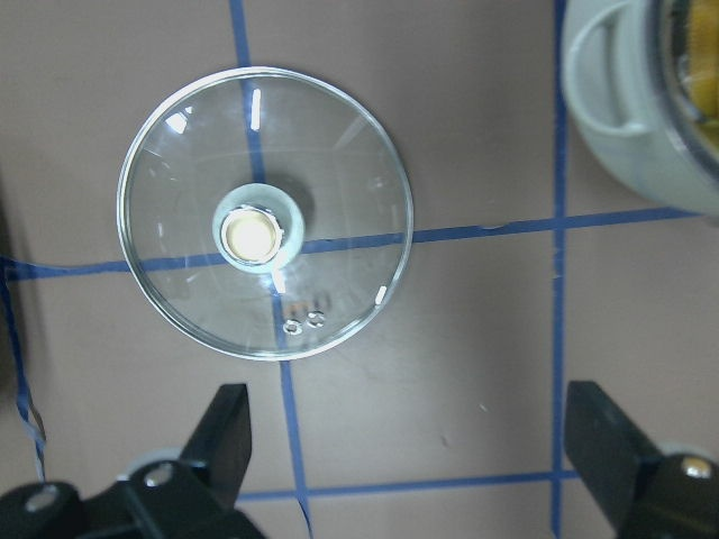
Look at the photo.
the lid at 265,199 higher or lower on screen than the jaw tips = higher
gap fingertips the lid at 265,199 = 10 in
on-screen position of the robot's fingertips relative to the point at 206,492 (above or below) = above
